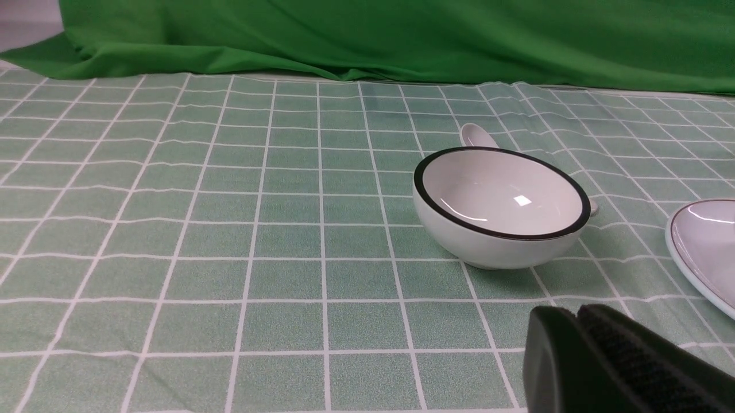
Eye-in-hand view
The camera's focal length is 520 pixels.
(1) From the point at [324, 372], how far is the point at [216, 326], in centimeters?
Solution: 6.7 centimeters
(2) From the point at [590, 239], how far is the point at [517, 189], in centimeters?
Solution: 7.0 centimeters
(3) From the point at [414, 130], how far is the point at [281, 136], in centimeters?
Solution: 13.2 centimeters
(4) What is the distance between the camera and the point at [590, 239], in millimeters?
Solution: 388 millimeters
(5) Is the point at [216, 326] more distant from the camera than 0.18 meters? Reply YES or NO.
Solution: YES
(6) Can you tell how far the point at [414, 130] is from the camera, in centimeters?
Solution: 51.4 centimeters
